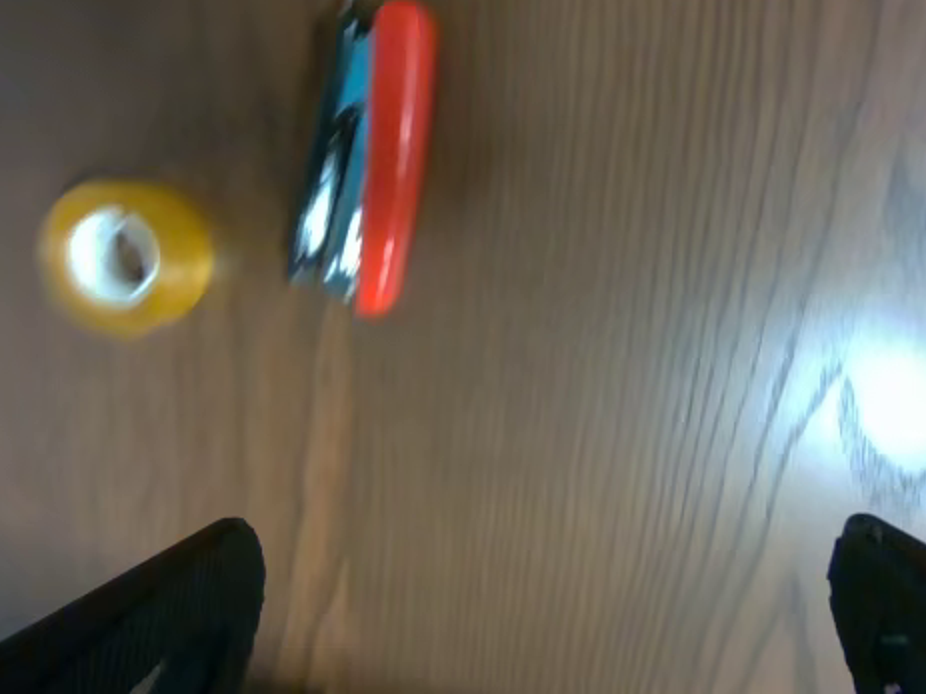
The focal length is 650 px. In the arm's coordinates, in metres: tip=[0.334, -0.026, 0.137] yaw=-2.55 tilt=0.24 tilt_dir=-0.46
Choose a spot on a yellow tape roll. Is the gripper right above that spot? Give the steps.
Yellow tape roll: pixel (125, 245)
Where the gripper would land: (590, 336)
Offset right in the picture ≈ -0.183 m
Offset up in the picture ≈ 0.033 m
Picture right, in the arm's axes = (cos(yaw), sin(yaw)) = (cos(-2.55), sin(-2.55)) = (-0.830, -0.558)
Picture up, in the arm's axes = (-sin(yaw), cos(yaw)) = (0.558, -0.830)
Move = offset right × picture right + offset up × picture up = -0.183 × (-0.830, -0.558) + 0.033 × (0.558, -0.830) = (0.170, 0.075) m
New position = tip + move = (0.334, -0.026) + (0.170, 0.075) = (0.504, 0.049) m
Distance to move = √(0.170² + 0.075²) = 0.186 m
Lined up (within 0.02 m)? 0.186 ≥ 0.02, so no
